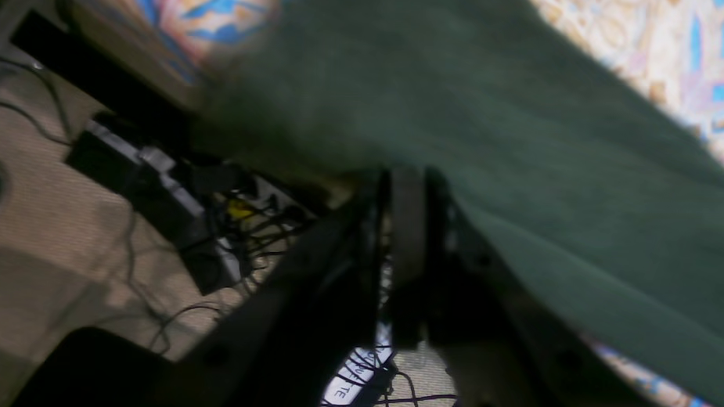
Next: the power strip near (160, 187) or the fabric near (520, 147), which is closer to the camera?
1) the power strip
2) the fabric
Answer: 2
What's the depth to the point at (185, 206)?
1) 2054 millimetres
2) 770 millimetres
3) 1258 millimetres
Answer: 2
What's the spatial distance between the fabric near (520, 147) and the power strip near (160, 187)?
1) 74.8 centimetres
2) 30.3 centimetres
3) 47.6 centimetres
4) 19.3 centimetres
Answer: 1
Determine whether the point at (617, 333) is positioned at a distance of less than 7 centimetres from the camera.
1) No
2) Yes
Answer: 1
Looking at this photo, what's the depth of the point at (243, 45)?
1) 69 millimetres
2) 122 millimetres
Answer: 2
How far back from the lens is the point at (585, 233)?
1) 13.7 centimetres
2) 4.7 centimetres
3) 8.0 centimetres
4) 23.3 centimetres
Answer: 1
